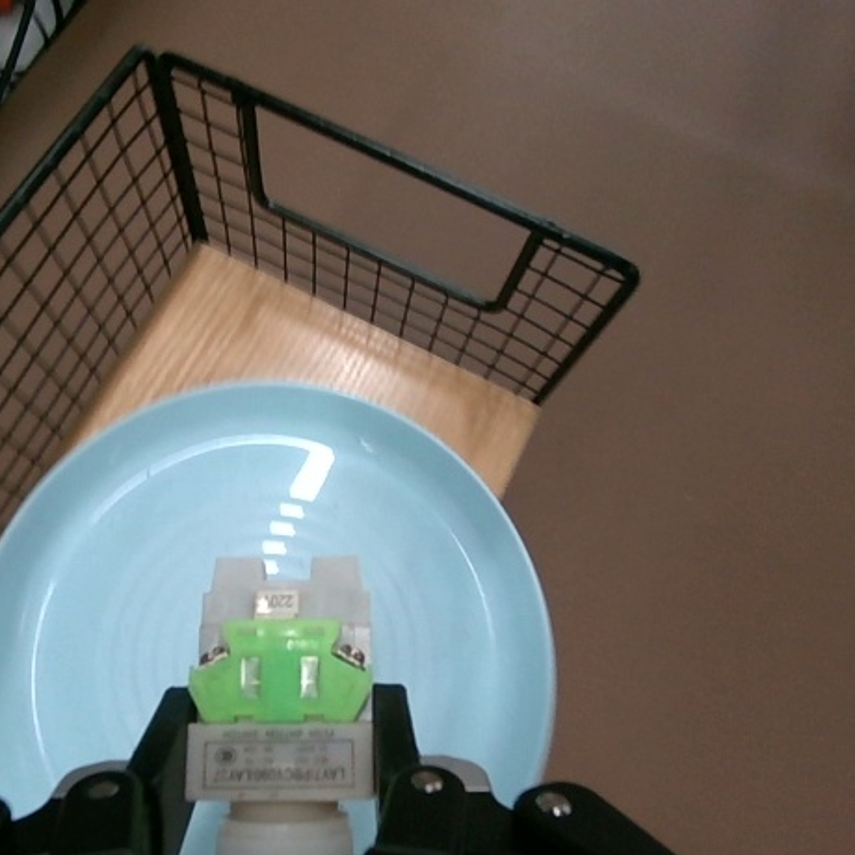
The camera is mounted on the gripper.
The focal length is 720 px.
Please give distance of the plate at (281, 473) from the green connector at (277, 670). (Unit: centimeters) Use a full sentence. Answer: The green connector at (277, 670) lies at a distance from the plate at (281, 473) of about 12.1 cm.
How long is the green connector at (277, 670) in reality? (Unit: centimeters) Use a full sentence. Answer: The span of the green connector at (277, 670) along its longest direction is 3.5 cm.
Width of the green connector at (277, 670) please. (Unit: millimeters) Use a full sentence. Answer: For the green connector at (277, 670), the width is 20 mm.
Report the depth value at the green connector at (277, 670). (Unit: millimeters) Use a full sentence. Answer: The estimated depth of the green connector at (277, 670) from the camera is 144 mm.
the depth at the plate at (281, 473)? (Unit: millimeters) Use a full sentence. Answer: The plate at (281, 473) has a depth from the camera of 259 mm.
